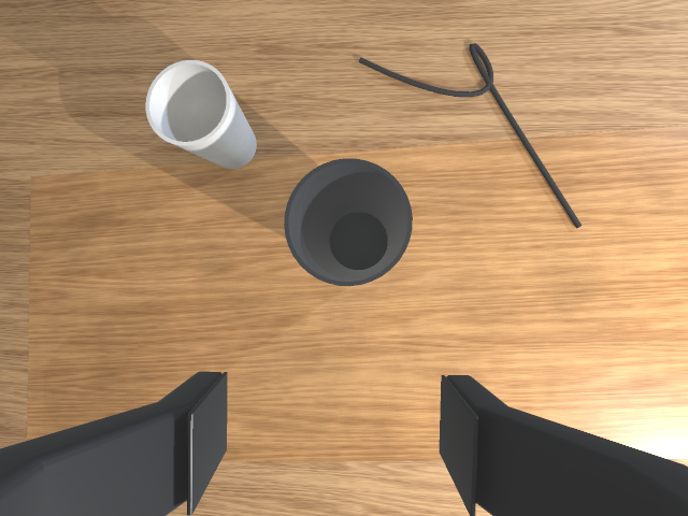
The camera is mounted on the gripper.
please estimate depth for the cup @ (348, 221)
Use inches.
Answer: 15.4
Quick one: depth of the spot at (499, 114)? Use inches.
Answer: 15.3
In this image, is the spot at (535, 58) over 30 inches away from the camera?
Answer: No
Of the spot at (223, 316) and the spot at (315, 188), which has the smaller depth?
Answer: spot at (315, 188)
Tell me the distance between the spot at (315, 188) and the spot at (223, 316). Use inches.
Answer: 6.7
Given 30 inches, is the spot at (97, 334) nearer the camera than that?
Answer: Yes
I want to know how far the spot at (682, 66) is from the camera. Use inches.
Answer: 14.8
